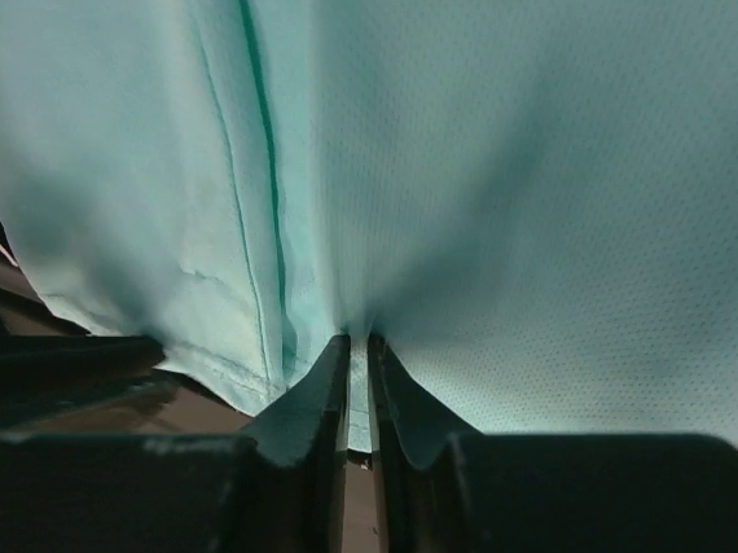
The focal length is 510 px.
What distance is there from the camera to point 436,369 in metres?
0.134

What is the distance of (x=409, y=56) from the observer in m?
0.088

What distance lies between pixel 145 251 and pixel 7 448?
13.0 cm

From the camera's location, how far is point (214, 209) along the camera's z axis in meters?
0.128

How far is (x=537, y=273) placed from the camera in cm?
10.4

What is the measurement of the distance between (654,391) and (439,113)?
74 mm

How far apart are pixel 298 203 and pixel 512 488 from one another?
0.316ft

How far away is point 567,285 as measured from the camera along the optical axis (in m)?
0.103

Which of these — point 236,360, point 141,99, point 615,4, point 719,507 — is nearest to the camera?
point 719,507

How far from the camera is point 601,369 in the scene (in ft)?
0.368

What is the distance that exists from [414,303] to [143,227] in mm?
85

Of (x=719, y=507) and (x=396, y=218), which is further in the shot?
(x=396, y=218)

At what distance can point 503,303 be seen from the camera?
0.367 feet

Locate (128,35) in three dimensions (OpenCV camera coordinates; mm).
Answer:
(-51, -51, 107)

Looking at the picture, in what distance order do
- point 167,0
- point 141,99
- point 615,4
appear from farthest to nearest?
point 141,99
point 167,0
point 615,4

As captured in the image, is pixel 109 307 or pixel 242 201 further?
pixel 109 307

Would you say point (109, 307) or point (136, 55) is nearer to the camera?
point (136, 55)

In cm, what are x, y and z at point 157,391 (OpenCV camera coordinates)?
(-6.7, 3.7, 16.0)

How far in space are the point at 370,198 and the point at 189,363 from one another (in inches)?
4.02

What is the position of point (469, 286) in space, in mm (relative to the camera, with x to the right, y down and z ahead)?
(22, 2, 113)

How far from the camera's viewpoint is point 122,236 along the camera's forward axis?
15.7cm

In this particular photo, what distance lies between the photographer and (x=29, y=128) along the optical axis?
0.472 feet
